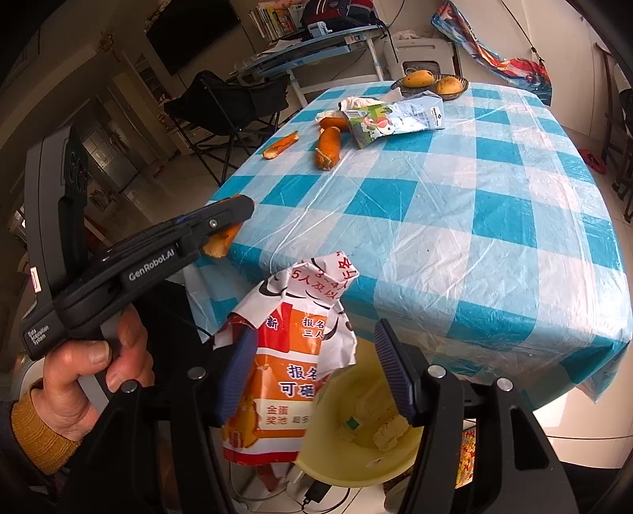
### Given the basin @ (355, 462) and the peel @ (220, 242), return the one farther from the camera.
Looks like the basin.

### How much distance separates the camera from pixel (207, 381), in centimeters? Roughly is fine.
7 cm or so.

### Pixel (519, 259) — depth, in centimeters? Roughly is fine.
It's roughly 12 cm from the lens.

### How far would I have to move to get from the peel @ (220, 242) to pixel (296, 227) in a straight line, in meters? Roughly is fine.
~0.08 m

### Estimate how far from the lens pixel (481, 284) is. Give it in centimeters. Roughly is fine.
I'd estimate 13 cm.

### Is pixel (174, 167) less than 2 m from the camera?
no

